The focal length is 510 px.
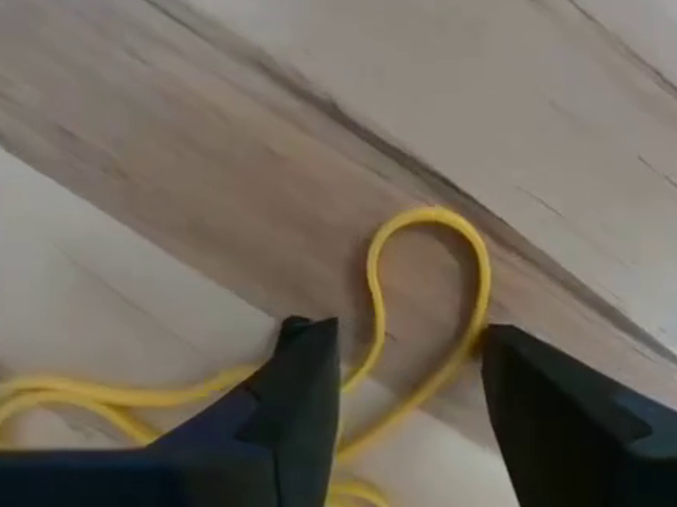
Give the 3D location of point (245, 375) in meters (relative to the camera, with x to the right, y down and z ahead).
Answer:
(-0.016, 0.021, 0.091)

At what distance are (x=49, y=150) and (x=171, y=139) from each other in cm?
1.8

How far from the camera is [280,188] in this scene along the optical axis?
0.079 m

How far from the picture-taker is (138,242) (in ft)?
0.268

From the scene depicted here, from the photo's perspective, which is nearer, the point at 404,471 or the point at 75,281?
the point at 75,281

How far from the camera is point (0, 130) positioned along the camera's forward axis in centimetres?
7.5

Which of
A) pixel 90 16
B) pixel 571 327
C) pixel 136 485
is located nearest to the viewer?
pixel 136 485

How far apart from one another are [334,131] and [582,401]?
0.168ft

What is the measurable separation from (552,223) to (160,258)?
0.064 meters

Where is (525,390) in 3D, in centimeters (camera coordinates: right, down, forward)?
(3.0, 2.2, 8.0)

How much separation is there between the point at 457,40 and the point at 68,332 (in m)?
0.073

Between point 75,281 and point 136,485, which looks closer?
point 136,485

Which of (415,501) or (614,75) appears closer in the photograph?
(614,75)

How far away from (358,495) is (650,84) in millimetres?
90

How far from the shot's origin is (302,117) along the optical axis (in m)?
0.075

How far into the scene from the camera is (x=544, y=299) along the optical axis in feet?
0.288

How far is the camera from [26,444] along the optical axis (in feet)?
0.295

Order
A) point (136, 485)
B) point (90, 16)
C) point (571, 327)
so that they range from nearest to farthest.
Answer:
1. point (136, 485)
2. point (90, 16)
3. point (571, 327)

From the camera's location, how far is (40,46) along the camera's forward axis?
0.071 metres

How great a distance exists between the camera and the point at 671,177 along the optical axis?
0.080 meters

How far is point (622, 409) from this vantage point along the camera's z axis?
6.4cm

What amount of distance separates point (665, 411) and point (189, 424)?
60 millimetres

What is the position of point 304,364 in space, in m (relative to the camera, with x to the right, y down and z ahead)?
(-0.005, 0.017, 0.081)
